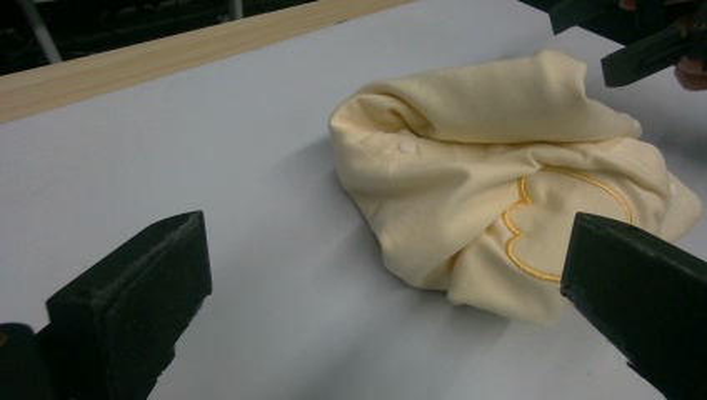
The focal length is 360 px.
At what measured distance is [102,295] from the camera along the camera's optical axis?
0.05 m

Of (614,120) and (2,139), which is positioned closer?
(614,120)

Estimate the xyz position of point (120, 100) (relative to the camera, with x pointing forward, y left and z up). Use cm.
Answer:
(25.5, 16.5, 7.1)

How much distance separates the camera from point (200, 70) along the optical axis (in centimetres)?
29.2

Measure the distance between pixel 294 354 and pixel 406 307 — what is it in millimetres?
59

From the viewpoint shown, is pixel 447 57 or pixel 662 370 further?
pixel 447 57

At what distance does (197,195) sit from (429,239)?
13.5 centimetres

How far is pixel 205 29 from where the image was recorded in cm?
38.0

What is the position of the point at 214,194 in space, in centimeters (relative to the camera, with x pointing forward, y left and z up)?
(21.2, 8.2, 0.4)

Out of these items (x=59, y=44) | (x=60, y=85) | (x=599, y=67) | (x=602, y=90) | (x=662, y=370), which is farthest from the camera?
(x=59, y=44)

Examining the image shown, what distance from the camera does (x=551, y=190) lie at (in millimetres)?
171

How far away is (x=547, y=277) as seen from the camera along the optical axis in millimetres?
149

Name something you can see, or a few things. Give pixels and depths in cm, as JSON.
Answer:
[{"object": "garment", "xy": [501, 192], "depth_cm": 16.9}]

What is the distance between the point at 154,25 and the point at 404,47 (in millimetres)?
1677

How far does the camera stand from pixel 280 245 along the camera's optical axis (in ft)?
0.65

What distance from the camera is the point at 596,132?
0.16 m

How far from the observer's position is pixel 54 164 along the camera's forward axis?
21.1 cm

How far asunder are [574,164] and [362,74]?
0.21 metres
